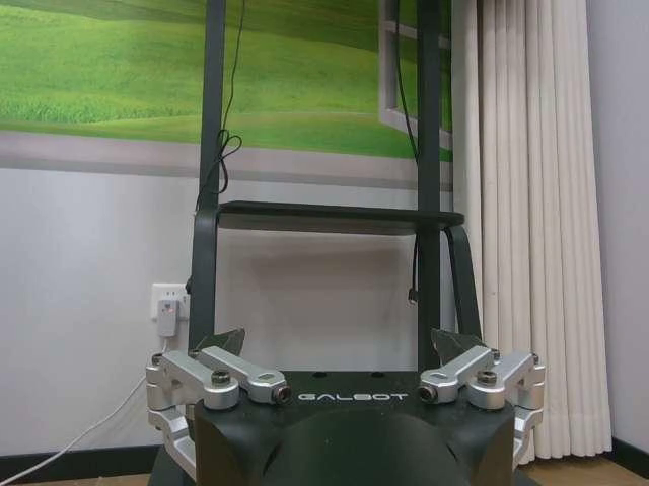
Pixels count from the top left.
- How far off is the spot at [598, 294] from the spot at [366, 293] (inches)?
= 23.2
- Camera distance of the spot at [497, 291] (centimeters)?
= 94.7
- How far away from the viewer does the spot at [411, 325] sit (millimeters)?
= 1056
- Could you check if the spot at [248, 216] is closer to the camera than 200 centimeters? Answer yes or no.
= Yes
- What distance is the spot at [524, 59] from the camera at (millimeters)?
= 1014
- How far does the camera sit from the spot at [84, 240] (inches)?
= 35.4
